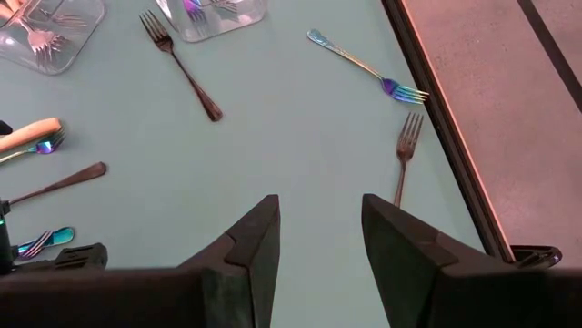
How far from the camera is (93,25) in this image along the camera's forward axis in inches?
18.09

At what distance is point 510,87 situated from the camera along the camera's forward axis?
138.5 centimetres

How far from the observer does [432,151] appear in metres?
0.419

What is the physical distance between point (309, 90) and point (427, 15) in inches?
54.43

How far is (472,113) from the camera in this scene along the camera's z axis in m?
1.344

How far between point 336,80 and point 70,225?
41.8 centimetres

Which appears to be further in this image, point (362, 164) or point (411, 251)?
point (362, 164)

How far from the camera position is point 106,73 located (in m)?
0.442

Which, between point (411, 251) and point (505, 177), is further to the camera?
point (505, 177)

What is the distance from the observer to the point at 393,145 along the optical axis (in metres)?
0.421

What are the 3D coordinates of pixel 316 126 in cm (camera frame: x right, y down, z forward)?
(3.7, -5.4, 42.7)

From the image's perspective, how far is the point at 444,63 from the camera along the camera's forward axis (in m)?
1.406

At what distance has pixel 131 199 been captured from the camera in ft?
1.297

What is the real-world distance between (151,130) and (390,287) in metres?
0.416

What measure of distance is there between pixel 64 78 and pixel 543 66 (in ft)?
6.161

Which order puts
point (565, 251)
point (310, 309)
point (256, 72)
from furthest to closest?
point (565, 251)
point (256, 72)
point (310, 309)

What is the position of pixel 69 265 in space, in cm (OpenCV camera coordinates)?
(-18.0, 8.3, 23.8)

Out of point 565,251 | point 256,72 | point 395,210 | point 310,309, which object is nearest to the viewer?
point 395,210

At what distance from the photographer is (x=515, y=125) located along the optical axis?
1336 millimetres

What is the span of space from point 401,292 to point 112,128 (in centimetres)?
45.4

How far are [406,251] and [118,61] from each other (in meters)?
0.506

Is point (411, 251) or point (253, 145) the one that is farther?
point (253, 145)

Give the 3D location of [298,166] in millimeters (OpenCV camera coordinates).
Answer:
(11, 4, 412)
